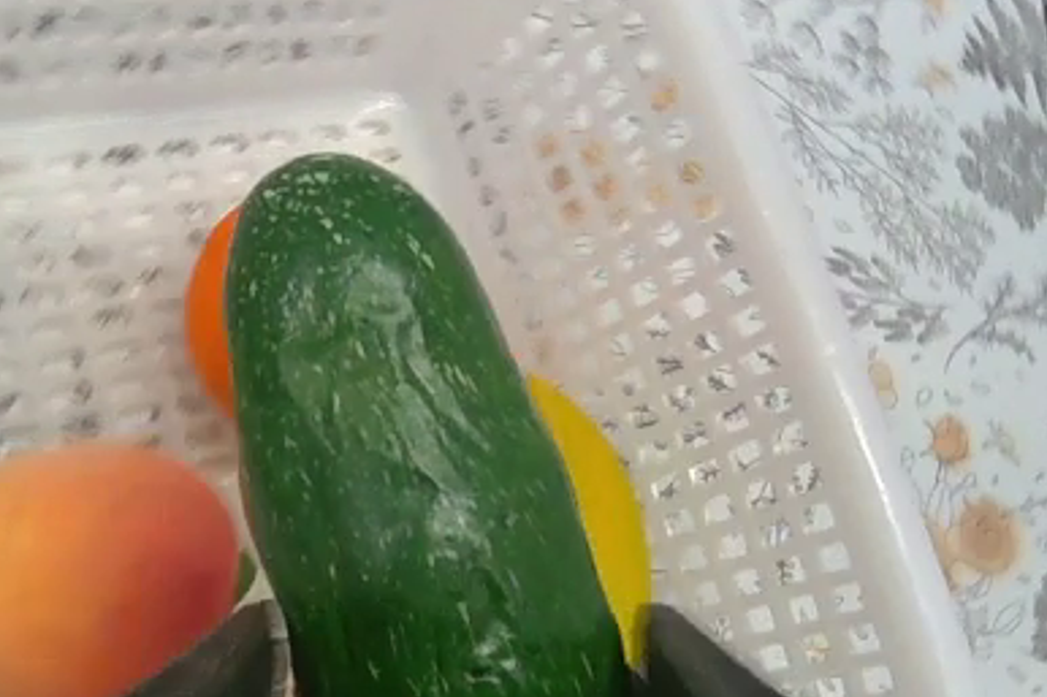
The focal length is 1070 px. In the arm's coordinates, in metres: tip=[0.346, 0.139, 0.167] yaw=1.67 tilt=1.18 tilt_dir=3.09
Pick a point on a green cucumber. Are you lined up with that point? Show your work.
Green cucumber: pixel (427, 619)
Going straight down, the gripper lands at: (457, 631)
Offset right in the image ≈ -0.010 m
Offset up in the image ≈ -0.001 m
Image right, in the arm's axes = (cos(yaw), sin(yaw)) = (cos(1.67), sin(1.67)) = (-0.099, 0.995)
Image up, in the arm's axes = (-sin(yaw), cos(yaw)) = (-0.995, -0.099)
Move = offset right × image right + offset up × image up = -0.010 × (-0.099, 0.995) + (-0.001) × (-0.995, -0.099) = (0.002, -0.010) m
Goal = tip + move = (0.346, 0.139) + (0.002, -0.010) = (0.348, 0.129) m
Length of the move = √(0.002² + (-0.010)²) = 0.010 m
Lined up (within 0.02 m)? 0.010 < 0.02, so yes
